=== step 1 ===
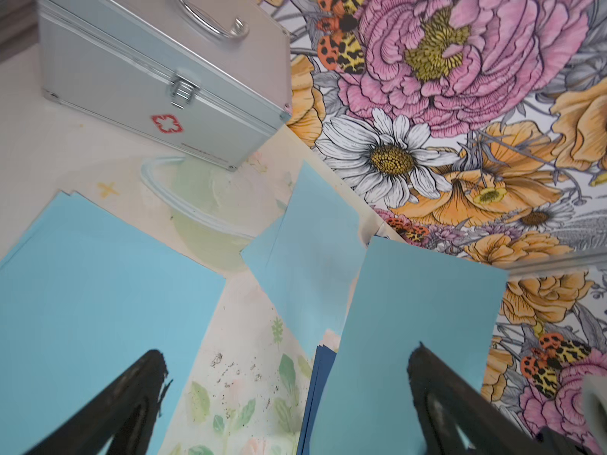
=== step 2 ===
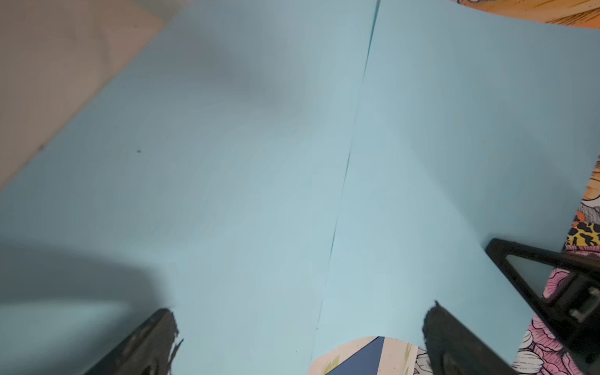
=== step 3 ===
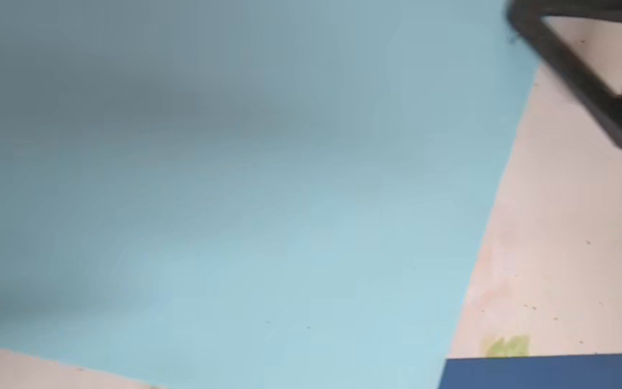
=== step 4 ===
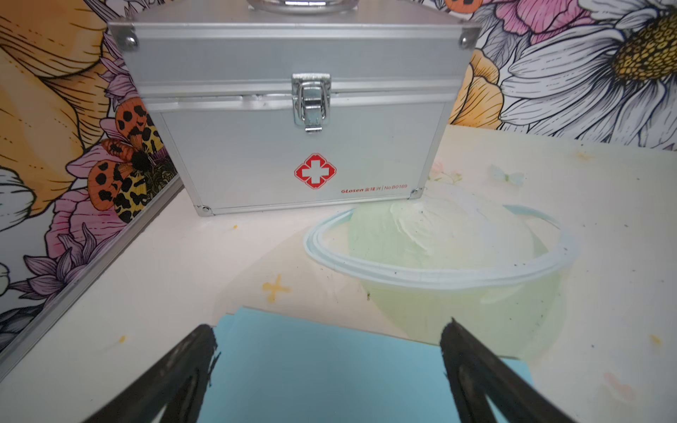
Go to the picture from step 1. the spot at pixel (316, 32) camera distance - 422 millimeters.
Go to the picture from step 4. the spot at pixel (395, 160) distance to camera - 228 millimeters.
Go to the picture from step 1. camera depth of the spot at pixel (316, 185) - 586 millimeters.
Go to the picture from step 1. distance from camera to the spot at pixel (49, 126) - 274 millimeters.
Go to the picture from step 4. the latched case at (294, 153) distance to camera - 207 millimeters.
